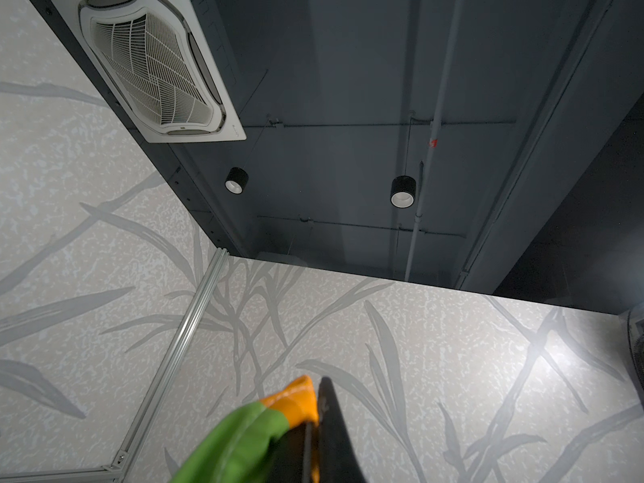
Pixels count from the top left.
<question>Can you tell how far the surface at x=35, y=364 is from the camera? Use m.</question>
<answer>0.429 m</answer>
<question>whats closer to the camera the surface at x=34, y=370 or the surface at x=525, y=380</question>
<answer>the surface at x=34, y=370</answer>
<question>Range to the surface at x=99, y=459? Use m.</question>
<answer>0.551 m</answer>
<question>Which is farther out, the surface at x=20, y=415 or the surface at x=66, y=407?</question>
<answer>the surface at x=66, y=407</answer>
<question>Range to the surface at x=589, y=424? Use m.</question>
<answer>0.545 m</answer>
